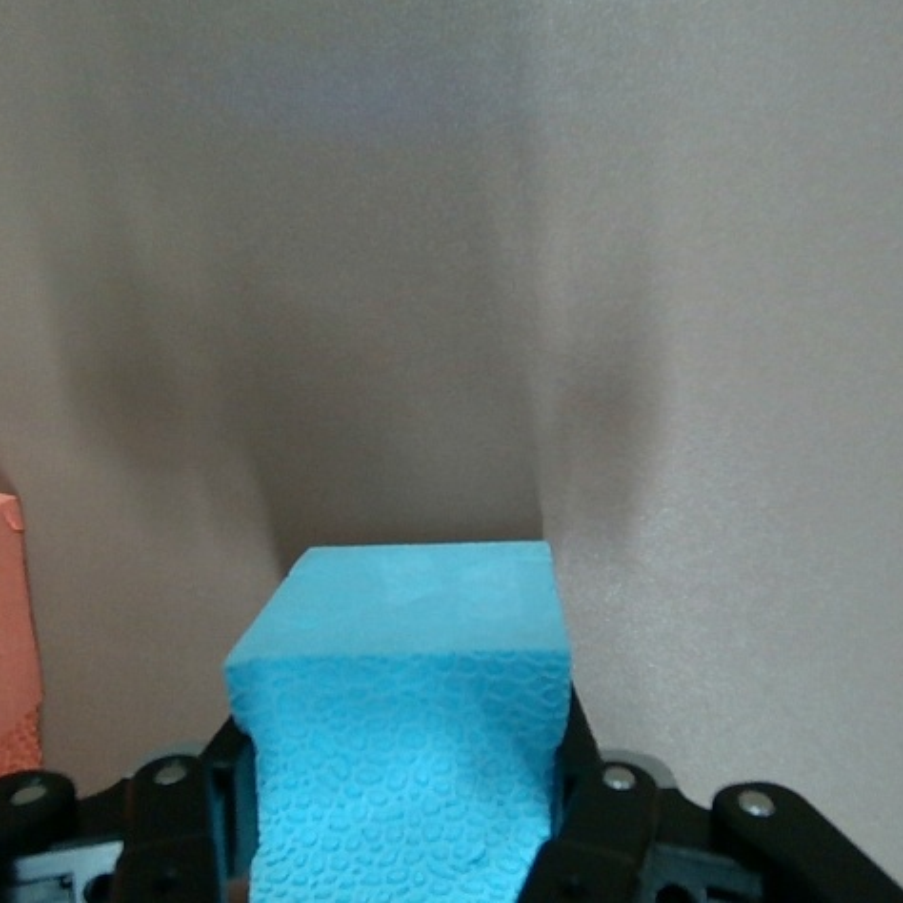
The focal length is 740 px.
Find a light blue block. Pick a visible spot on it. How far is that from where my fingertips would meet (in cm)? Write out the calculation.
Where the fingertips would meet: at (416, 733), depth ≈ 16.4 cm
Light blue block: at (401, 679), depth ≈ 12.1 cm
Forward = object depth - fingertip depth = 12.1 - 16.4 = -4.3 cm
Right of the fingertips ≈ 0.0 cm
Down from the fingertips ≈ -2.5 cm
Straight-line distance = √(forward² + right² + down²) = √((-4.3)² + 0.0² + (-2.5)²) = 5.0 cm
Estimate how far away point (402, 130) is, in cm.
16.5
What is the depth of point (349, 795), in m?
0.124
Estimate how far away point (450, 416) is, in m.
0.180
